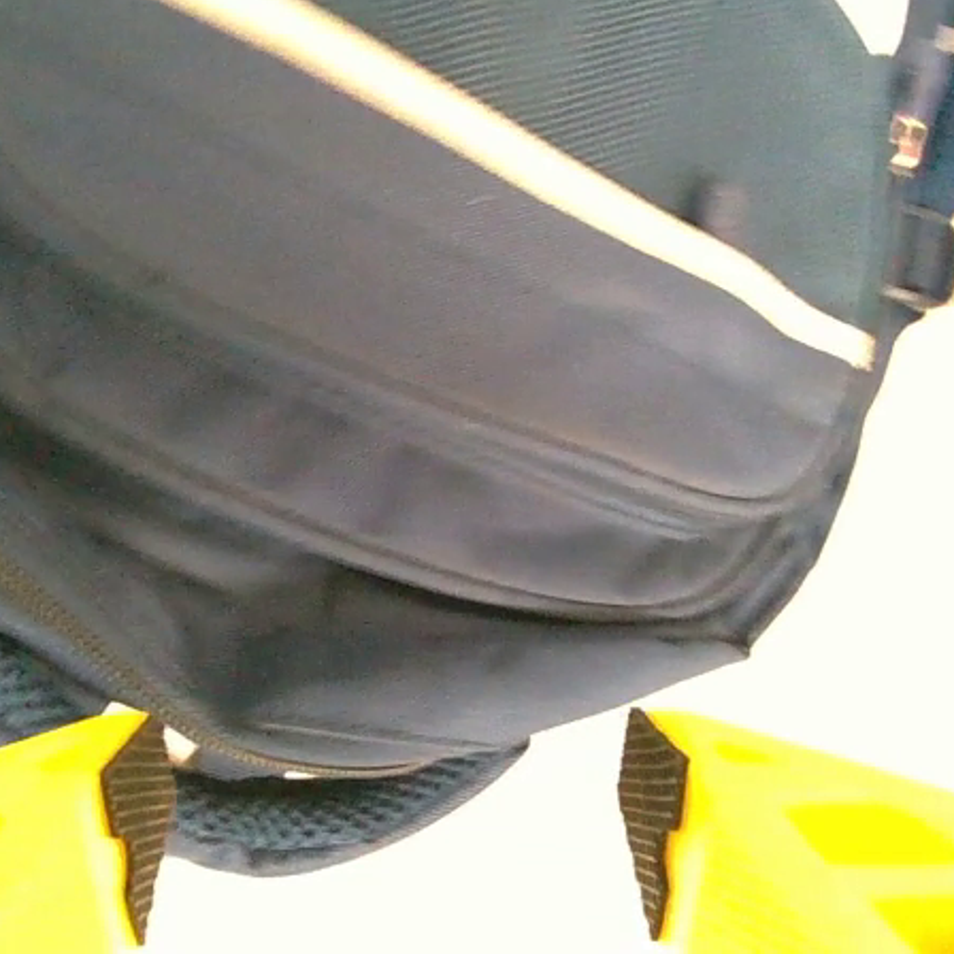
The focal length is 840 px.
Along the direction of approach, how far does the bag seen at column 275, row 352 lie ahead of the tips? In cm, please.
I'd say 8.4 cm.
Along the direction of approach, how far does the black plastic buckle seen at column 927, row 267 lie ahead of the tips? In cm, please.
I'd say 21.0 cm.
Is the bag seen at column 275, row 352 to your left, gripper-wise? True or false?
True
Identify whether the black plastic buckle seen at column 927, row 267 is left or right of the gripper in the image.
Right, I think.
